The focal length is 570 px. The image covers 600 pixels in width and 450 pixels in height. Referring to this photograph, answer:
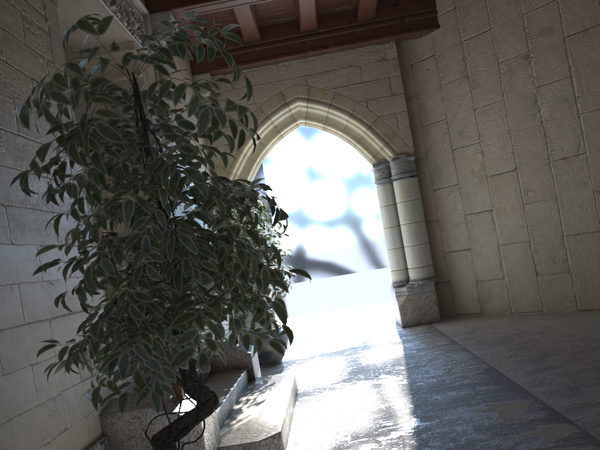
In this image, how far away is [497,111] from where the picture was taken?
215 inches

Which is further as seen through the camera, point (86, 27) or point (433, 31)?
point (433, 31)

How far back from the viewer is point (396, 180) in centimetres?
593

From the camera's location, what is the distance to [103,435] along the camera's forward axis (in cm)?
228

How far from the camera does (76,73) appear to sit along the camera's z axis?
4.68ft

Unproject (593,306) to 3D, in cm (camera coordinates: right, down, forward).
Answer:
(256, 72, 495)

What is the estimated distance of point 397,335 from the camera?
5.42m

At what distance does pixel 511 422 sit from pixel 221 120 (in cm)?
193

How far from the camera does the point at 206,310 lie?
1445 millimetres

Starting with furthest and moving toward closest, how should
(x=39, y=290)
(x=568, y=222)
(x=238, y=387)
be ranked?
(x=568, y=222) → (x=238, y=387) → (x=39, y=290)

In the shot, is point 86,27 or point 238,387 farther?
point 238,387

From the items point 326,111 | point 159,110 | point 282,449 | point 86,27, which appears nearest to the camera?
point 86,27

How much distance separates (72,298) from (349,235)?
18.8 ft

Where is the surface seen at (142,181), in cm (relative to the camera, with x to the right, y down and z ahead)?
(-41, -11, 148)

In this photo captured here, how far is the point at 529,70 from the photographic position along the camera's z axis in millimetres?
5217

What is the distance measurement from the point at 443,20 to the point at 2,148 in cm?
490

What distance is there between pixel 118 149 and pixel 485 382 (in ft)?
8.36

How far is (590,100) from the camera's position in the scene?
4859mm

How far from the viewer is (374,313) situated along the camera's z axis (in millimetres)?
7515

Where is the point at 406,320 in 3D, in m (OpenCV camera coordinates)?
(1.09, 0.98, 5.80)

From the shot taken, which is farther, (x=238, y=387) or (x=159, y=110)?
(x=238, y=387)

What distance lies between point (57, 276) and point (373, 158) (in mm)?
4370

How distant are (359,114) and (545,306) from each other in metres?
2.62
